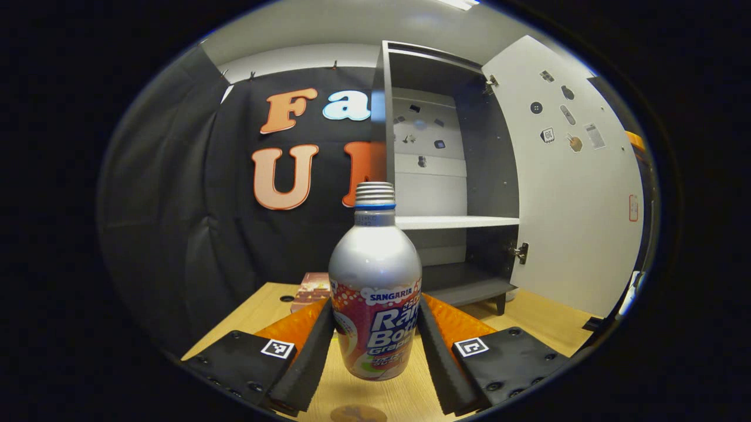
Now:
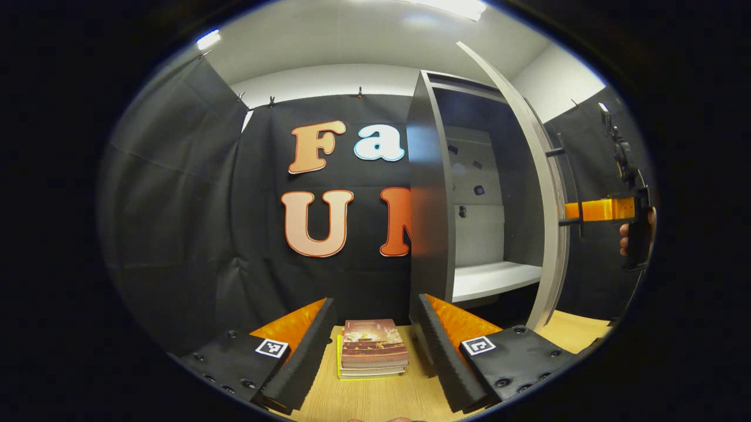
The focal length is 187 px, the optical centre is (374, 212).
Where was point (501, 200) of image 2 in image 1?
[463, 155]
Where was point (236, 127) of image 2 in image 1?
[217, 99]
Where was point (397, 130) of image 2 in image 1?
[365, 95]
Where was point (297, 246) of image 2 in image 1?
[263, 199]
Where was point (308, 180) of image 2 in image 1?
[278, 138]
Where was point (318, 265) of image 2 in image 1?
[283, 219]
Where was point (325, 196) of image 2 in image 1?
[292, 150]
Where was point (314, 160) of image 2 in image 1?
[284, 121]
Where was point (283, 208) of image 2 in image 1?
[253, 165]
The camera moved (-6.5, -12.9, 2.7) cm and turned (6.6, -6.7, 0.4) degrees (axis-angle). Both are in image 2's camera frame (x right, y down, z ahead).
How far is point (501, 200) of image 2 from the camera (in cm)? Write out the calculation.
Match in image 1: (463, 155)
Lens distortion: too large to triangulate
Depth by eye: about 59.3 cm
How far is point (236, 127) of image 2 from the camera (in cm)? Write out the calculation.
Match in image 1: (217, 99)
Lens distortion: too large to triangulate
Depth by eye: about 73.5 cm
